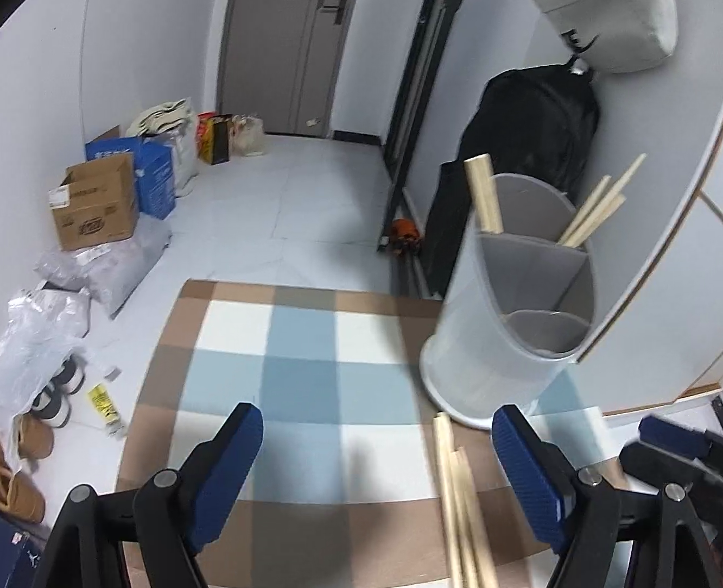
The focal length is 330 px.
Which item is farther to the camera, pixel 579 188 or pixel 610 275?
pixel 579 188

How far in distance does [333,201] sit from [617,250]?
1.253 meters

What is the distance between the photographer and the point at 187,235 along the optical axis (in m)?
1.094

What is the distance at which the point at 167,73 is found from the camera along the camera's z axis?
4.137 ft

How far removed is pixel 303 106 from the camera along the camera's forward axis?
2.096 metres

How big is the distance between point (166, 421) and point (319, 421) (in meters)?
0.120

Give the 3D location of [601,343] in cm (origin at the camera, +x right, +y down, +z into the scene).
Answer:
(37.7, 7.0, 42.5)

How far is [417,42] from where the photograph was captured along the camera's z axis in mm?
1589

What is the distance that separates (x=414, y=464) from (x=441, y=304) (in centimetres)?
19.6

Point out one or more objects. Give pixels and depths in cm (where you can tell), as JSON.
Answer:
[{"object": "grey bag", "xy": [603, 7]}, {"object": "white utensil holder", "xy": [462, 355], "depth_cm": 22.5}, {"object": "checked cloth", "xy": [295, 387], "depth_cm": 25.8}, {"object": "black backpack", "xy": [533, 126], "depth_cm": 37.3}]

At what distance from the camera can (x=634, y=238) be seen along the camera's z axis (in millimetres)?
334

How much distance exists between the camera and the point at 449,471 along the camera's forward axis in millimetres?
218

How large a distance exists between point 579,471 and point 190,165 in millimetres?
1632

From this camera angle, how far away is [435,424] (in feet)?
0.823

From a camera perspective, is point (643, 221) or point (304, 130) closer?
point (643, 221)

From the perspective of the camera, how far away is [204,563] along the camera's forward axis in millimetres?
138

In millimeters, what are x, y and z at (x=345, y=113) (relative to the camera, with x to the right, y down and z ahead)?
(-125, -1297, 2148)

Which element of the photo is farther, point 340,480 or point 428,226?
point 428,226
